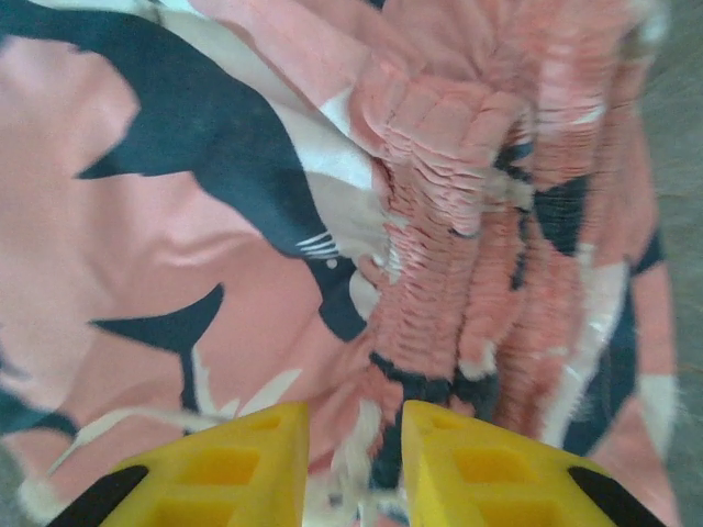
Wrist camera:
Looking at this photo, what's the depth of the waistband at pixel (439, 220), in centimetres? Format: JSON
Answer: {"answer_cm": 11}
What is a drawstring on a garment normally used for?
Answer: It is used to tighten or loosen the garment so that it fits.
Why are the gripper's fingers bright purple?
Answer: The gripper's fingers are not purple; they are yellow with black parts.
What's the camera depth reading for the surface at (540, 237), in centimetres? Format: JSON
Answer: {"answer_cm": 12}
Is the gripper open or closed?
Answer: The gripper is open, with a gap between its two fingers.
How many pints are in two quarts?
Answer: There are four pints in two quarts.
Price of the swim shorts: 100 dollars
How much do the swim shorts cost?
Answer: 100 dollars
